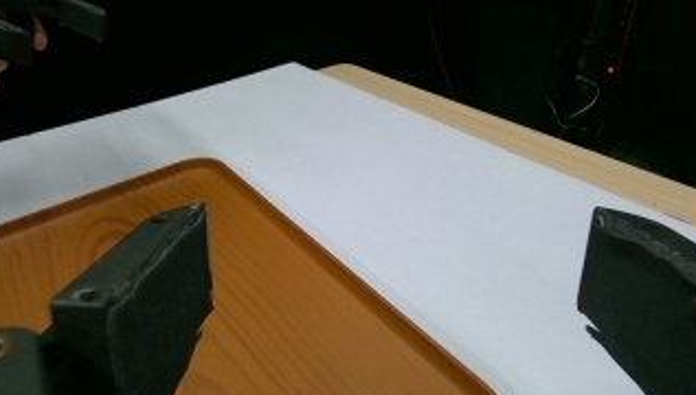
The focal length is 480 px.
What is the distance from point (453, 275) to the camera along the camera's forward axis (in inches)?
13.12

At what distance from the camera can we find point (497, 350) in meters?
0.279

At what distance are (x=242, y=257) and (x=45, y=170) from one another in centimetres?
28.3

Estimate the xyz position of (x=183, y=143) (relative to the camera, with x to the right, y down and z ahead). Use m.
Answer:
(-0.183, -0.060, 0.531)

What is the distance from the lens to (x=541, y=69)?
4.640 ft

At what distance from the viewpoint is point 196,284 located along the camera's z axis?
85mm

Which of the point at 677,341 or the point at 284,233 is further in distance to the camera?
the point at 284,233

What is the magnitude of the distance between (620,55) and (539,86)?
51.7 cm

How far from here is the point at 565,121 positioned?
163.1 centimetres

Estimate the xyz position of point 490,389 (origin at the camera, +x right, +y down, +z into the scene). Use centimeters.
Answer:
(7.2, 9.8, 24.2)

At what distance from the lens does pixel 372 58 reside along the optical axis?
136.3 centimetres

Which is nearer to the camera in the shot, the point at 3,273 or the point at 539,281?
the point at 539,281

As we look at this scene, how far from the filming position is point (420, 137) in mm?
513

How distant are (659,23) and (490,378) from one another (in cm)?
163.0

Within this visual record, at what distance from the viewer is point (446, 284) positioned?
0.327m

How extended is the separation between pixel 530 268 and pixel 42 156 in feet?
1.665

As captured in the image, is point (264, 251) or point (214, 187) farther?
point (214, 187)

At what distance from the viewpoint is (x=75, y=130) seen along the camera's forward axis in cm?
57.7

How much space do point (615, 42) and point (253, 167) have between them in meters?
1.700

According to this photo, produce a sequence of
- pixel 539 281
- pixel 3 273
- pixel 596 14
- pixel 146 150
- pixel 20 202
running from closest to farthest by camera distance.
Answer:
pixel 539 281, pixel 3 273, pixel 20 202, pixel 146 150, pixel 596 14

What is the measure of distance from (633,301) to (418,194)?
1.121 feet

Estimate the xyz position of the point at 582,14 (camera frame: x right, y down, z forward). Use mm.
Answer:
(815, -637, 1641)

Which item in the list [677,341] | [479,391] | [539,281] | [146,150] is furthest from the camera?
[146,150]
